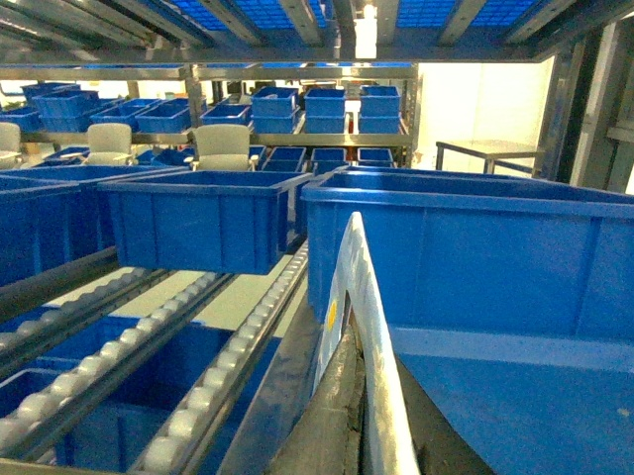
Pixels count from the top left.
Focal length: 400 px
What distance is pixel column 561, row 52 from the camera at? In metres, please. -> Approximately 0.883m
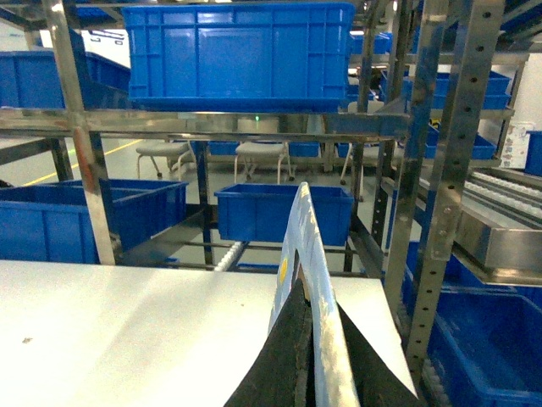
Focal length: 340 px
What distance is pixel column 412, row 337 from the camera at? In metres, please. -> Approximately 0.798m
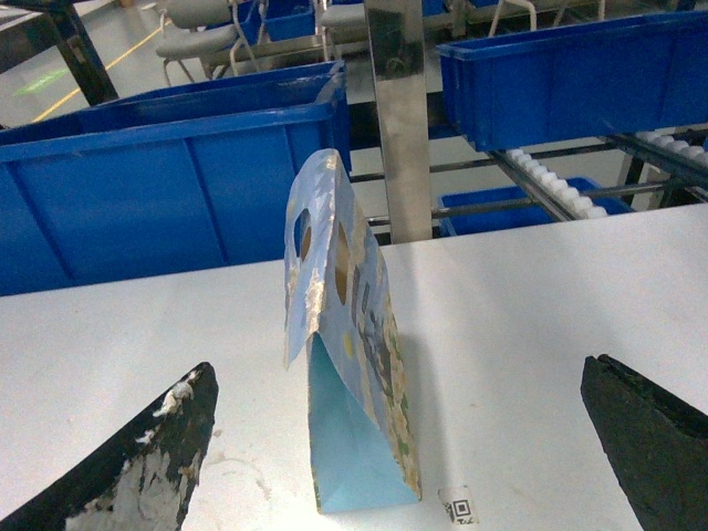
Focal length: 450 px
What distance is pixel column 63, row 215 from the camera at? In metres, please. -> Approximately 0.467m
